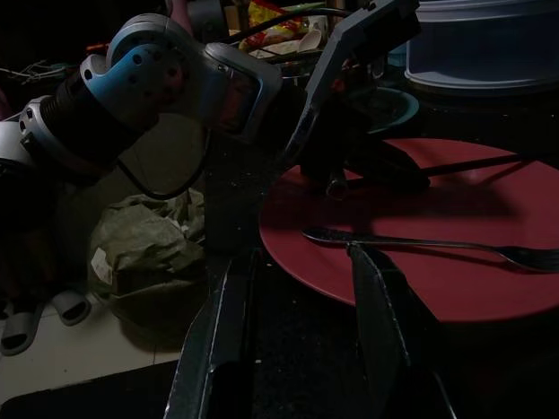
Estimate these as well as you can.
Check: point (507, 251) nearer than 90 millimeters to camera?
Nope

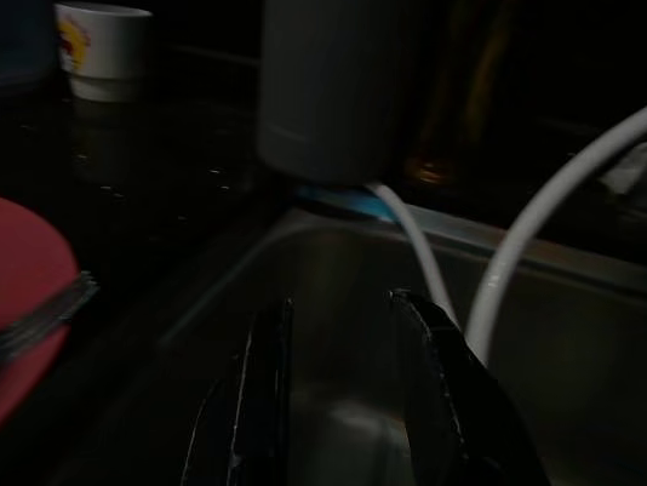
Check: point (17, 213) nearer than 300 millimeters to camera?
Yep

